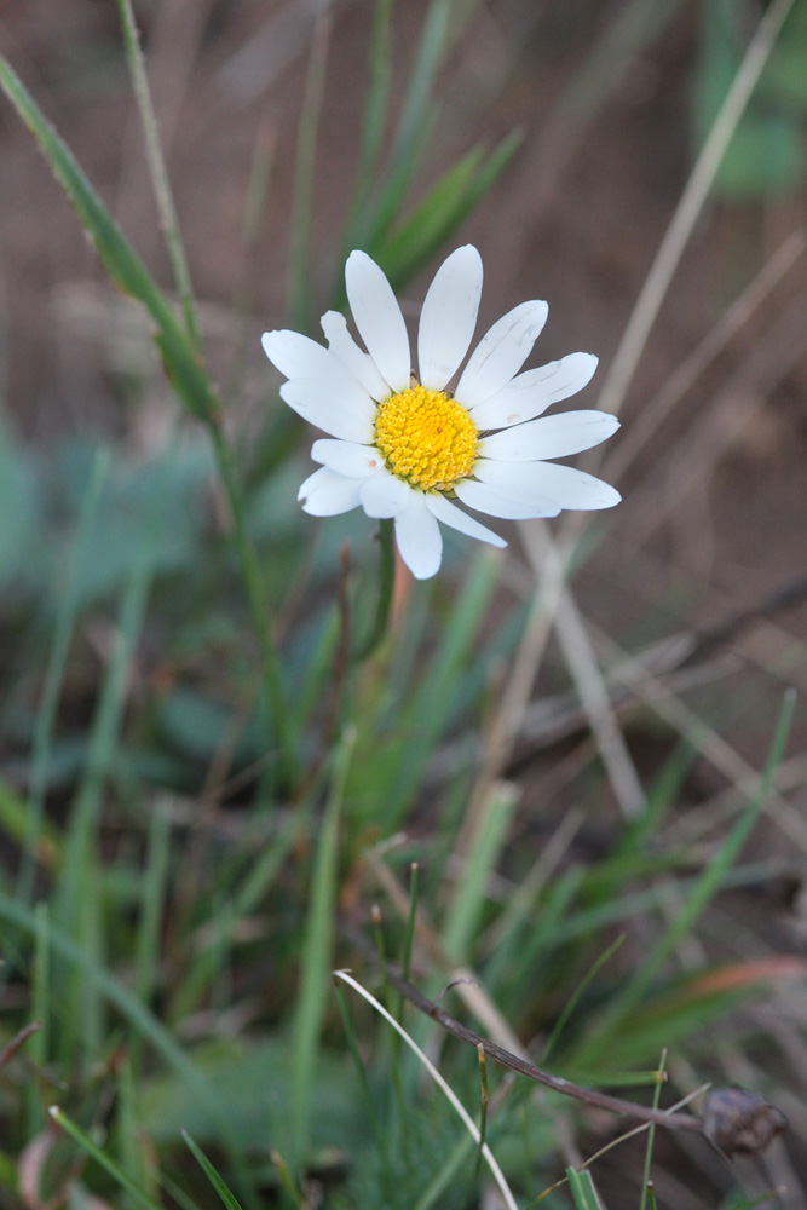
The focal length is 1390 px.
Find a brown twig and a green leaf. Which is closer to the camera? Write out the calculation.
Brown twig: at (719, 1107), depth: about 14.9 cm
Green leaf: at (442, 211), depth: about 19.0 cm
Depths: 14.9 < 19.0
Closer to the camera: brown twig
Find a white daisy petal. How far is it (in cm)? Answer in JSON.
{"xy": [449, 317], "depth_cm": 16.1}
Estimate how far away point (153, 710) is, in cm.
24.9
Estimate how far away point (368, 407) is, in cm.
16.1
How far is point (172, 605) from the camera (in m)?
0.267
